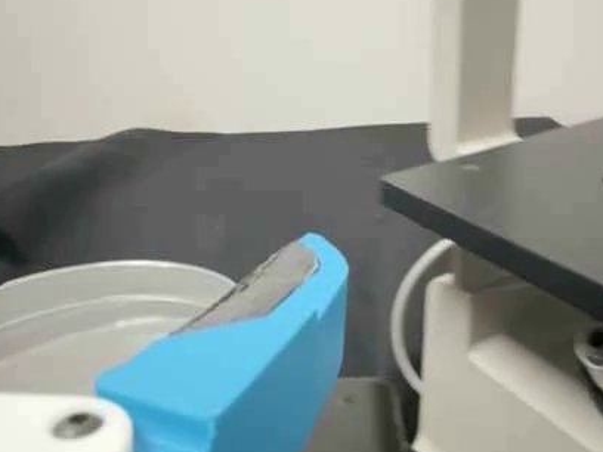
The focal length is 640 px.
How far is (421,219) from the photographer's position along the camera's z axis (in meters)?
0.25

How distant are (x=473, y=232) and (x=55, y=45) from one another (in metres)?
0.88

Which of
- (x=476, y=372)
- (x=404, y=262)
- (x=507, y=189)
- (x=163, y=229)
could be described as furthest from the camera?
(x=163, y=229)

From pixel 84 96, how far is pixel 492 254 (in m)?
0.88

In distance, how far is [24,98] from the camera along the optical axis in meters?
0.98

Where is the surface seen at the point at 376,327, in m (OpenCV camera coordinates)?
(0.055, 0.074, 0.475)

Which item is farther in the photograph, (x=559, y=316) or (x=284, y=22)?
(x=284, y=22)

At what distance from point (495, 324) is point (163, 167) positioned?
62.0 centimetres

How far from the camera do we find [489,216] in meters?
0.23

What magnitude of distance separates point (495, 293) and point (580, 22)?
27.18 inches

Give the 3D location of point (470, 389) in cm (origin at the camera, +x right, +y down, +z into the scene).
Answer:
(7.8, 7.5, 30.0)

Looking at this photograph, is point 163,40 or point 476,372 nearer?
point 476,372

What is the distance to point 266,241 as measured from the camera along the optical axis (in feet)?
2.04

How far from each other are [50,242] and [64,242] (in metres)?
0.01

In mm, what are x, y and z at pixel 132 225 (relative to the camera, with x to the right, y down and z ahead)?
(-177, -1, 679)

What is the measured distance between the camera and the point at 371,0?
878 millimetres

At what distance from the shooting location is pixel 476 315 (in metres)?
0.30

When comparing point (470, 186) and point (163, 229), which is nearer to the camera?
point (470, 186)

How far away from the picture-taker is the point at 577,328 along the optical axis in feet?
0.94

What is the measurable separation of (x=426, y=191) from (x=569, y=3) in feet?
2.35

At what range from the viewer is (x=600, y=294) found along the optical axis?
18.2 centimetres

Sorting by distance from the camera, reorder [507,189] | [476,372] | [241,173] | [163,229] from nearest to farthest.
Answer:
[507,189], [476,372], [163,229], [241,173]

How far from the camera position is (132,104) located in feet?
3.19
